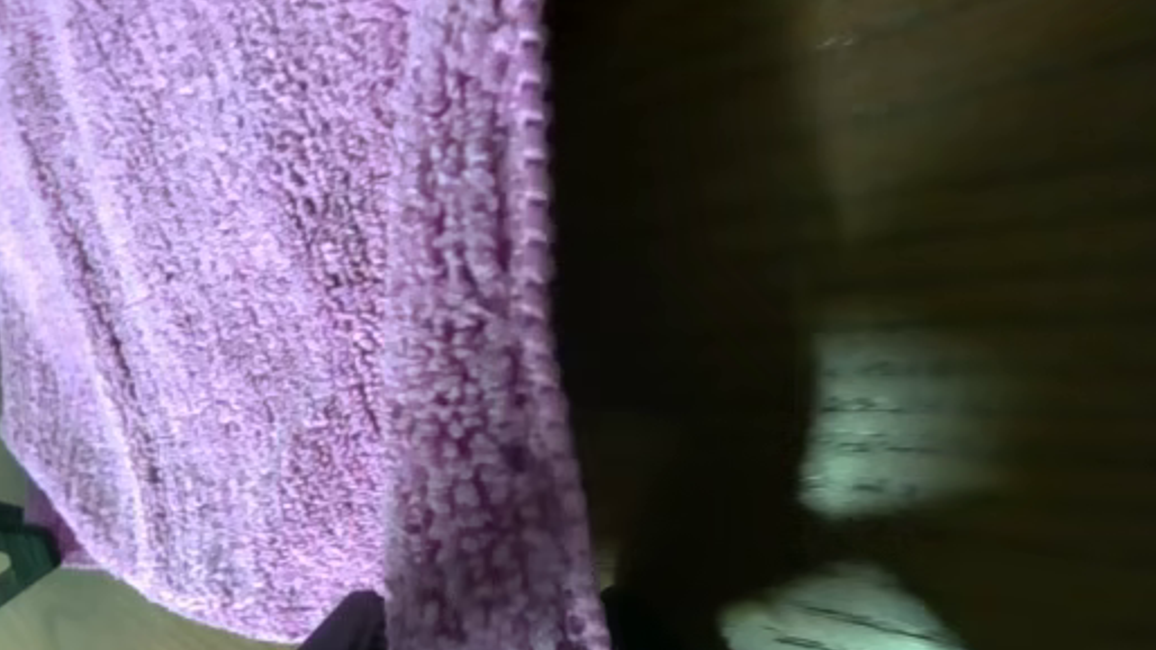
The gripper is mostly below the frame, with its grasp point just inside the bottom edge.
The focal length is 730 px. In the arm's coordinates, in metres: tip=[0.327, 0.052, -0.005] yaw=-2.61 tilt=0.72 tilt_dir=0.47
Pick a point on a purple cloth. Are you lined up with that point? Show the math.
Purple cloth: at (230, 151)
Going straight down, the gripper lands at: (484, 642)
Gap right in the image ≈ -0.064 m
Gap up in the image ≈ 0.056 m
Image right, in the arm's axes = (cos(yaw), sin(yaw)) = (cos(-2.61), sin(-2.61)) = (-0.862, -0.507)
Image up, in the arm's axes = (-sin(yaw), cos(yaw)) = (0.507, -0.862)
Move = gap right × image right + gap up × image up = -0.064 × (-0.862, -0.507) + 0.056 × (0.507, -0.862) = (0.084, -0.016) m
Goal = tip + move = (0.327, 0.052) + (0.084, -0.016) = (0.411, 0.036) m
Distance to move = √(0.084² + (-0.016)²) = 0.086 m
Lined up (within 0.02 m)? 0.086 ≥ 0.02, so no
